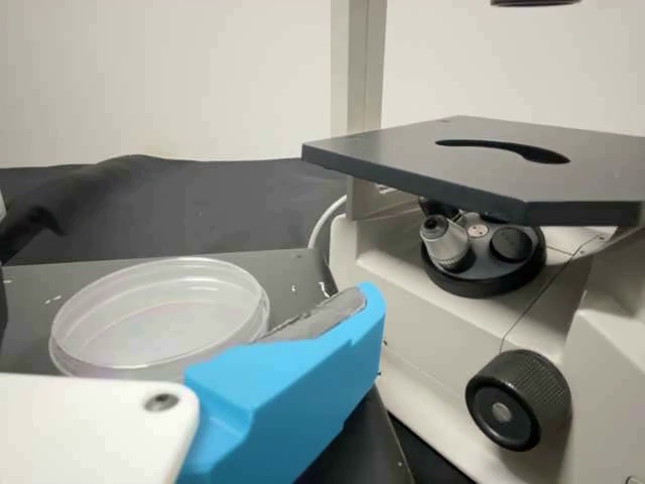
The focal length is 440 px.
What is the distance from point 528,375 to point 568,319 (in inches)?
1.76

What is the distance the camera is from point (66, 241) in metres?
0.57

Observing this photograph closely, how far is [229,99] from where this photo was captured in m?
0.97

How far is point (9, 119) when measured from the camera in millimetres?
952

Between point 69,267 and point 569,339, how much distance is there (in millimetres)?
268

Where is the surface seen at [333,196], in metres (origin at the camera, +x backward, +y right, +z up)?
(-0.758, 0.017, 0.078)

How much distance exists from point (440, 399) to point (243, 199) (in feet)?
1.77

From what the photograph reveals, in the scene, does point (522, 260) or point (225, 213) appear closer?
point (522, 260)

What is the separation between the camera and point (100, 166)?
2.618ft

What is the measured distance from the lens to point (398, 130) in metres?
0.33

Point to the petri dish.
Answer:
[152,309]

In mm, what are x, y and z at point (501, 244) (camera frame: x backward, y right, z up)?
(-264, 106, -2)

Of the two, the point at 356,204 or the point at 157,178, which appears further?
the point at 157,178

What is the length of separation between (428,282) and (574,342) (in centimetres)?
9.4

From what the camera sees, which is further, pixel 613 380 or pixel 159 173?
pixel 159 173

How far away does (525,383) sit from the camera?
0.21 metres

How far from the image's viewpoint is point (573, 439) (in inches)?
8.68

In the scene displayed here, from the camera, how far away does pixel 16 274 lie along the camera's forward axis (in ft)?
0.80
